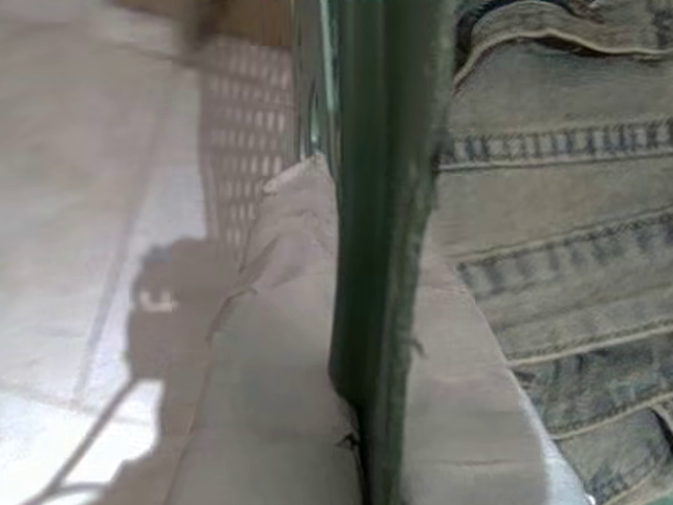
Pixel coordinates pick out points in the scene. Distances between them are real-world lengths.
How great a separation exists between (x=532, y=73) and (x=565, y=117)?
21mm

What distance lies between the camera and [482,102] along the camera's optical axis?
0.328m

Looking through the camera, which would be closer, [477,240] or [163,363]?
[477,240]

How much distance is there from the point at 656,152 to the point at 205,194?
43.6cm

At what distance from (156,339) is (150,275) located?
5.0 cm

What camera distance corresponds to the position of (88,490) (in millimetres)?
656

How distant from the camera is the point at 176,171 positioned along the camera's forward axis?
69.4 centimetres

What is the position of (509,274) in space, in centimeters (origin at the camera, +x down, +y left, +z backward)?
(0.7, -5.8, -31.1)

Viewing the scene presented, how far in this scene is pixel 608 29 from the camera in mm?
326

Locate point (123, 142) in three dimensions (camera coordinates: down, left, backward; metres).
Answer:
(-0.088, 0.172, -0.688)

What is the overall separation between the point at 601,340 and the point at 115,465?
1.515 feet

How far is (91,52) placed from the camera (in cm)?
69.2

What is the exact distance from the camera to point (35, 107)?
0.680 meters

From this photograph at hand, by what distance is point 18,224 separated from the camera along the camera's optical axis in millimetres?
668

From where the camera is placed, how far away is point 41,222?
671mm

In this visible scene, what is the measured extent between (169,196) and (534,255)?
43.2cm

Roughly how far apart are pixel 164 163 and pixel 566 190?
43.9cm

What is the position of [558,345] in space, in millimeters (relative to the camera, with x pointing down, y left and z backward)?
(31, -72, -301)

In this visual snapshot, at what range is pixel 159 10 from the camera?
2.138 ft
